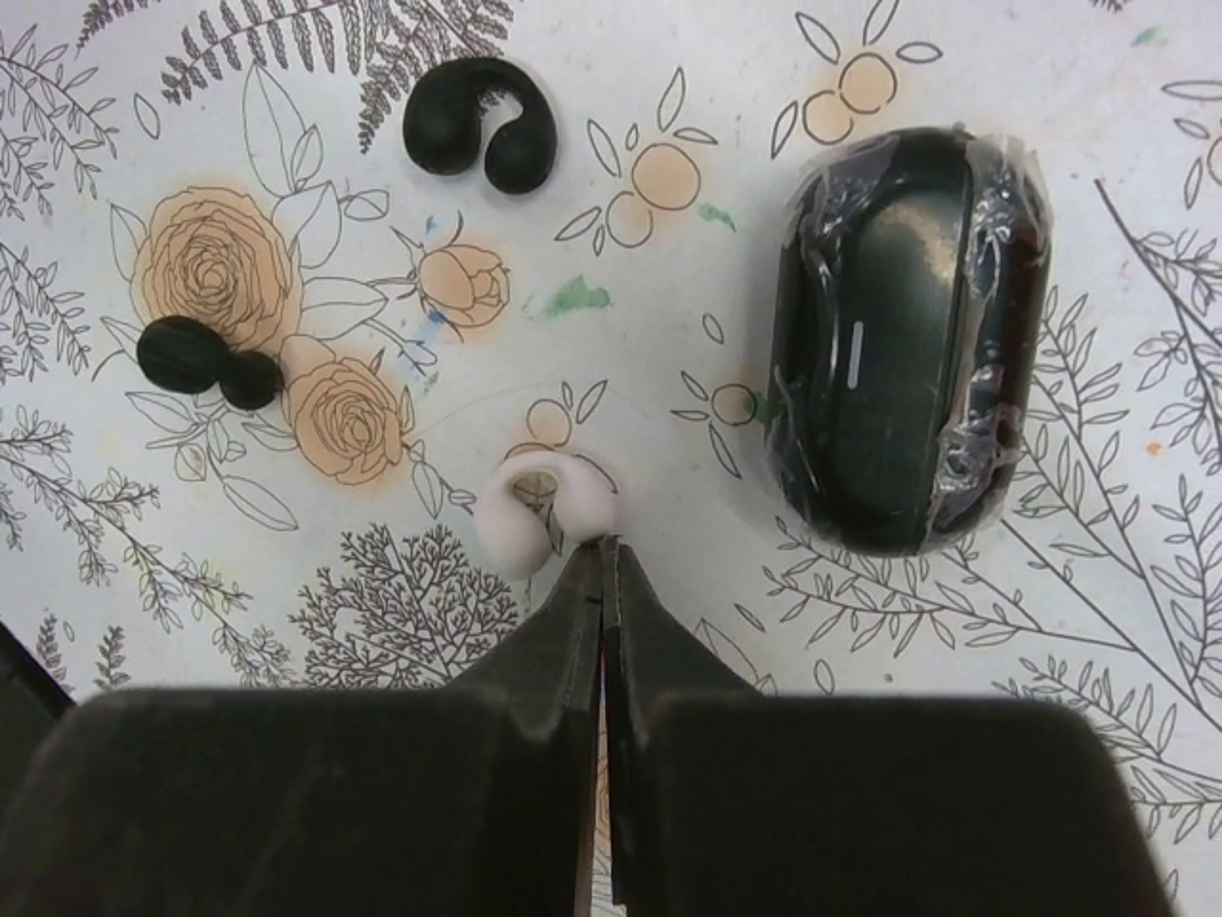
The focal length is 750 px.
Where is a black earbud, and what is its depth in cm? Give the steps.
Pixel: (443, 104)
Edges: (409, 101), (557, 140)
Span in the image = sqrt((557 - 409)**2 + (140 - 101)**2) = 153 px
Actual span ~ 2.6 cm
Distance = focal length * actual span / span in the image = 750 * 2.6 / 153 = 12.7 cm
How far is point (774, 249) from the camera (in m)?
0.134
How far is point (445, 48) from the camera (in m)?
0.139
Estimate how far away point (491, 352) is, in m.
0.149
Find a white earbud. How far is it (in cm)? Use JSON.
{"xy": [516, 543], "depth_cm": 15.3}
